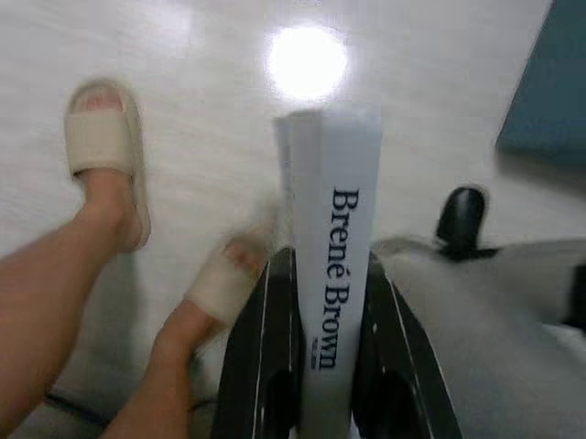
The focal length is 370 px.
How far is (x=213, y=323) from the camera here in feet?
1.779

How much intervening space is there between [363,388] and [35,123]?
0.647 metres

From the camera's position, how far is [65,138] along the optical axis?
1.815ft

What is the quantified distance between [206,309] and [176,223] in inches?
5.91

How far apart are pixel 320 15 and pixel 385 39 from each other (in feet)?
0.339

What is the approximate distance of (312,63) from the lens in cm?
55.9

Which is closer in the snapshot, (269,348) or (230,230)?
(269,348)

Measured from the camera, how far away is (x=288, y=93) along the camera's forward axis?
56.2cm

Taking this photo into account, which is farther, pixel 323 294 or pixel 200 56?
pixel 200 56

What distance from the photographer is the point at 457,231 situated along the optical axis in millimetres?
591

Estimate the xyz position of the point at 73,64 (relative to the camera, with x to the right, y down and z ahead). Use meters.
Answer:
(-0.325, -0.227, 0.537)

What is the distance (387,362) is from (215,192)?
0.547 meters

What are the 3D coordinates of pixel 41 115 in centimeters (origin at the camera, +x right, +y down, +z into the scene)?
(-37.8, -15.5, 54.7)

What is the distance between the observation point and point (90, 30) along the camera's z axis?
1.739ft

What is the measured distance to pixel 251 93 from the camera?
56.5 centimetres

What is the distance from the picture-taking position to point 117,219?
0.486 metres

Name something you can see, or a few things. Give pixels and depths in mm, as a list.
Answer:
- white book (330, 182): 65 mm
